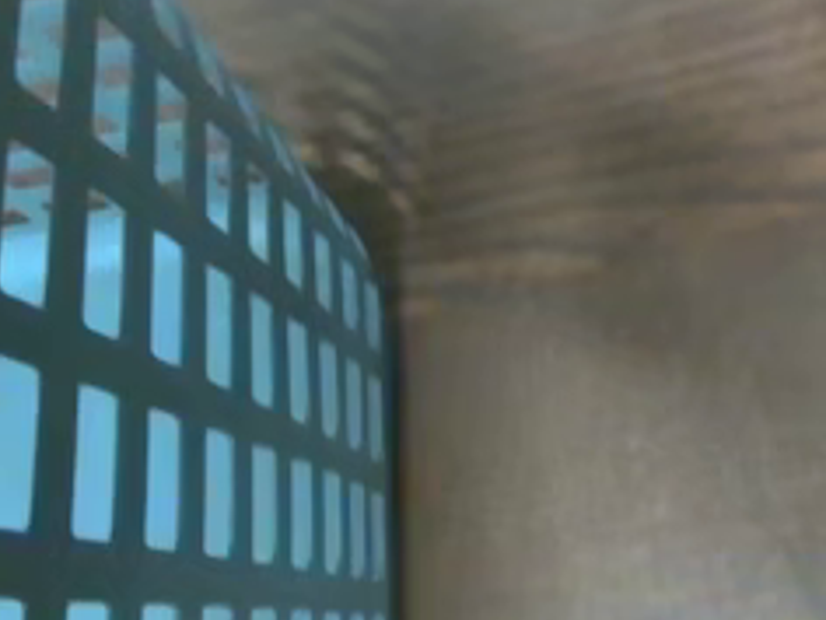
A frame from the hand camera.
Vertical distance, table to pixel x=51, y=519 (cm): 22.6
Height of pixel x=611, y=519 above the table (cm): 0.0
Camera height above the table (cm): 37.6
